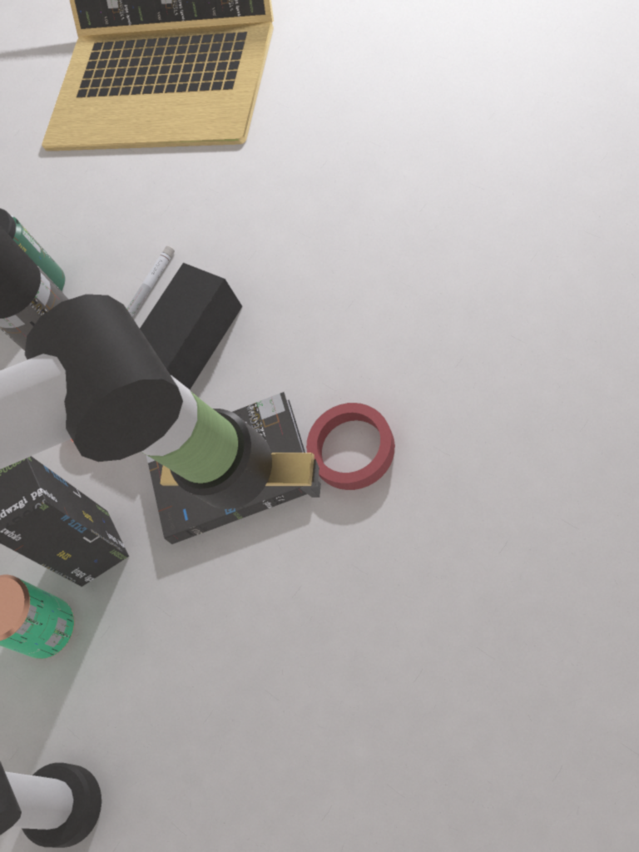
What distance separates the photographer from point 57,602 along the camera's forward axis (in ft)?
3.61

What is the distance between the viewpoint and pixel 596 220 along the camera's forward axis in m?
1.17

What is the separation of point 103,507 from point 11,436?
70.1 centimetres

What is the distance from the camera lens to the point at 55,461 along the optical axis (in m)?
1.23

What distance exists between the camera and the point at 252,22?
1.45 meters

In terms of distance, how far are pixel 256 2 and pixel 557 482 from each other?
2.864 feet

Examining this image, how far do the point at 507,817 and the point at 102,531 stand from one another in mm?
536

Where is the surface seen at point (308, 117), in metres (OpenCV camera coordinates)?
(-0.016, -0.440, 1.356)

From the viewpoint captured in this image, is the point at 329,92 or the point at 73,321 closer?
the point at 73,321

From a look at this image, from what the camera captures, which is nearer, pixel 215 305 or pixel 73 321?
pixel 73 321

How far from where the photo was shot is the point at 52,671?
110.9 cm

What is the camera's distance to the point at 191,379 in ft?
3.98

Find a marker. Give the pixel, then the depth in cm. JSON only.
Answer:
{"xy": [150, 280], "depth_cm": 129.2}

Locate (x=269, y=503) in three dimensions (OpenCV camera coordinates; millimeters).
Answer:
(-59, 91, 1112)

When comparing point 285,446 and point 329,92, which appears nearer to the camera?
point 285,446

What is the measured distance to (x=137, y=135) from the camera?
4.629 ft

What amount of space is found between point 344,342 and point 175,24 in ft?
2.13

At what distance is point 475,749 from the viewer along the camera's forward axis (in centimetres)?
95.8
